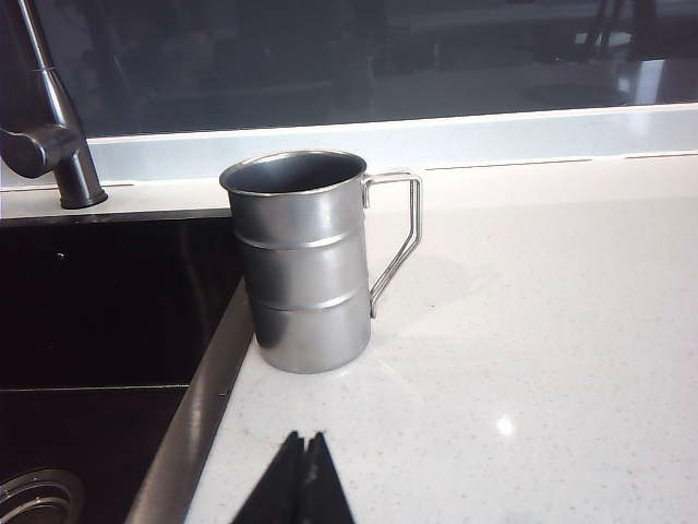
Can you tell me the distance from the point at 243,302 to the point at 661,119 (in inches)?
19.70

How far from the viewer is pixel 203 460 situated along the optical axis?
221 mm

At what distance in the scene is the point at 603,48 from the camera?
54.6cm

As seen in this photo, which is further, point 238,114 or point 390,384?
point 238,114

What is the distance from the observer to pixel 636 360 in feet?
0.880

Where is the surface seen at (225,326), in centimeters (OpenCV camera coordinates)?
(-8.2, 4.2, 31.2)

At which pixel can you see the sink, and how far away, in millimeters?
(98, 317), 504 millimeters

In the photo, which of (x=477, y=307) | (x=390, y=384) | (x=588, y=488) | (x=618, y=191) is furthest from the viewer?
(x=618, y=191)

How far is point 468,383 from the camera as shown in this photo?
0.848 feet

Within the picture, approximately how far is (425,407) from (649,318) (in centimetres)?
15.8

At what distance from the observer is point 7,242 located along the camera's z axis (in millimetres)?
478

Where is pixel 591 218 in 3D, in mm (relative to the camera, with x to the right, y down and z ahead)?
(206, -36, 435)

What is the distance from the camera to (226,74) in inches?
22.30

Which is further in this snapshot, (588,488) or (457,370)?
(457,370)

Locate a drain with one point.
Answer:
(33,497)

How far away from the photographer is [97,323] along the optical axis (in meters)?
0.508

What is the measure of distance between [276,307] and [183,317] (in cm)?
27.5

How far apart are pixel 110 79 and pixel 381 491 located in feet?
1.825

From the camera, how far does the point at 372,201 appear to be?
0.504 meters

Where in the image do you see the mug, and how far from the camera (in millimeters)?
[309,263], 242 millimeters
